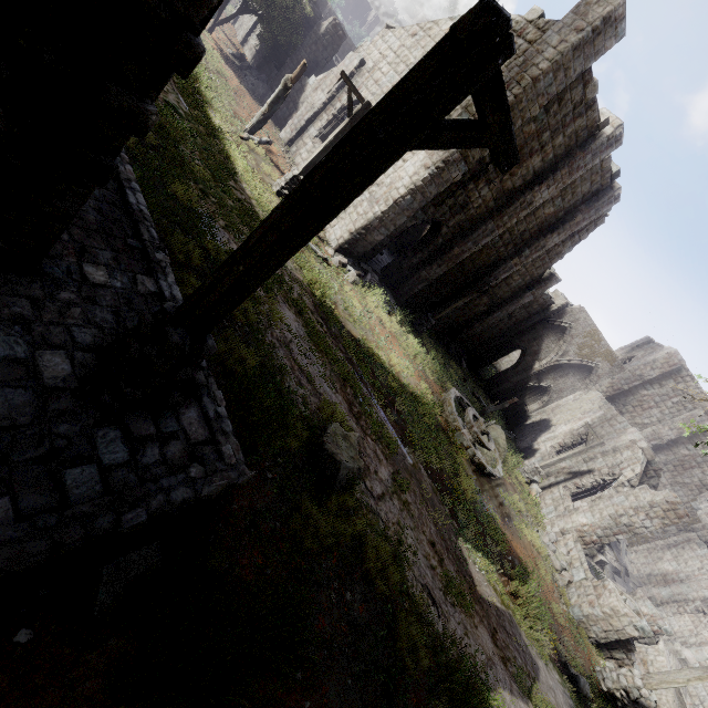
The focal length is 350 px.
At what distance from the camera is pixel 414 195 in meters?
14.6

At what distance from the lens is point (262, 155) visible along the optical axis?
15.5 metres

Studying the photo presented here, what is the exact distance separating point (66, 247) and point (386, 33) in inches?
815

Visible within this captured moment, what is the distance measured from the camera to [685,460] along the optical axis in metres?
28.2

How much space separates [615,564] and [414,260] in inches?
952

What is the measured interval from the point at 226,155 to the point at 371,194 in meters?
6.10

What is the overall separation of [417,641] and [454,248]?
16311mm

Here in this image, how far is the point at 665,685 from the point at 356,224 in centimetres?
1945

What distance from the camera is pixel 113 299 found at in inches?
184

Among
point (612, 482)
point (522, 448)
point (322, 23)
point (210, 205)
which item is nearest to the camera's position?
point (210, 205)

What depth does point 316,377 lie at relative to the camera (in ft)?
28.8

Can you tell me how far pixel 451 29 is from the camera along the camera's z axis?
2273 mm

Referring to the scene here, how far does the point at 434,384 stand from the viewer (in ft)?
54.9

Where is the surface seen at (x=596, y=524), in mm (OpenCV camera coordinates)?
(11554, 8132, 16844)

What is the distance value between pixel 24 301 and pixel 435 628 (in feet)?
27.6

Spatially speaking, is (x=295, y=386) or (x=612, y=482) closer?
(x=295, y=386)

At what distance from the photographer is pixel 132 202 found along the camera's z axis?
19.0ft

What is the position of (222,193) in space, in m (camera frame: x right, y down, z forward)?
(-3.94, -4.83, 10.63)

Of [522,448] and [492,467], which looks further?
[522,448]

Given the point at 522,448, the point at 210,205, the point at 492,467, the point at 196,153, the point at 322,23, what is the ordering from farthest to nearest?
the point at 522,448
the point at 322,23
the point at 492,467
the point at 196,153
the point at 210,205

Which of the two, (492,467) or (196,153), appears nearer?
(196,153)

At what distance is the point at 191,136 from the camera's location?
35.0 ft

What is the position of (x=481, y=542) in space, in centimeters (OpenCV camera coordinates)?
(388, 573, 1075)
